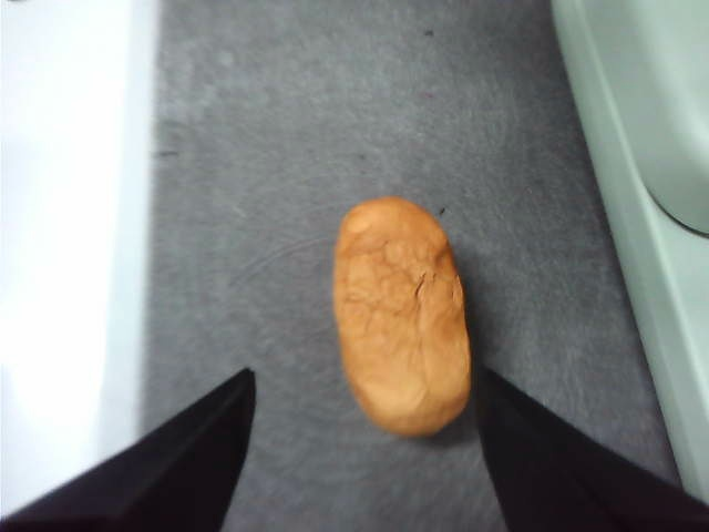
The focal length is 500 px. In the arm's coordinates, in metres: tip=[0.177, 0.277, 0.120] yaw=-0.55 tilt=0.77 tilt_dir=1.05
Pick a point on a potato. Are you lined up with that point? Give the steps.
Potato: at (398, 311)
Where the gripper would land if lowered straight down: (368, 413)
Error right in the image: about 0.010 m
Error up in the image: about 0.035 m
Image right, in the arm's axes = (cos(yaw), sin(yaw)) = (cos(-0.55), sin(-0.55)) = (0.853, -0.523)
Image up, in the arm's axes = (-sin(yaw), cos(yaw)) = (0.523, 0.853)
Move = error right * image right + error up * image up = 0.010 * (0.853, -0.523) + 0.035 * (0.523, 0.853) = (0.027, 0.025) m
Goal = tip + move = (0.177, 0.277) + (0.027, 0.025) = (0.204, 0.302) m
Distance to move = sqrt(0.027^2 + 0.025^2) = 0.037 m
Lined up (within 0.02 m)? 0.037 >= 0.02, so no
